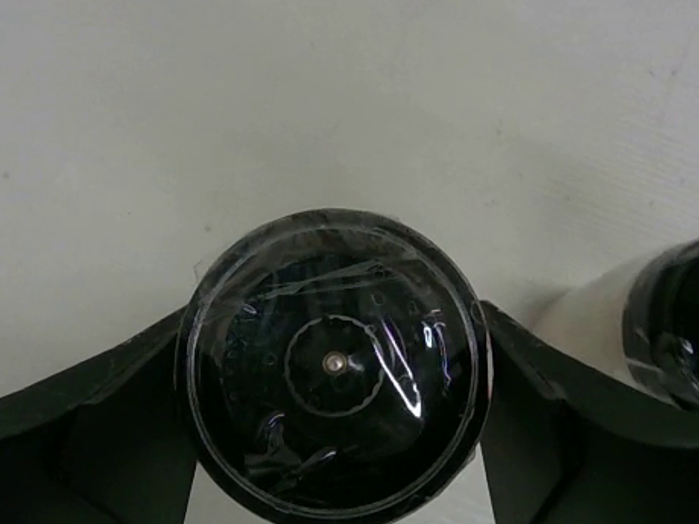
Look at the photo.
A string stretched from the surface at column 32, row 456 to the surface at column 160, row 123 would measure nine inches.
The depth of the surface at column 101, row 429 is three inches.
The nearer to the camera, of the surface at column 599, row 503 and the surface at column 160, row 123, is the surface at column 599, row 503.
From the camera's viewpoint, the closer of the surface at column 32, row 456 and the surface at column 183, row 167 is the surface at column 32, row 456.
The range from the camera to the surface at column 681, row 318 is six inches.
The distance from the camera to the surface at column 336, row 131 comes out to eleven inches.
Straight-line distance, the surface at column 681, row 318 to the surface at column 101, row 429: five inches.
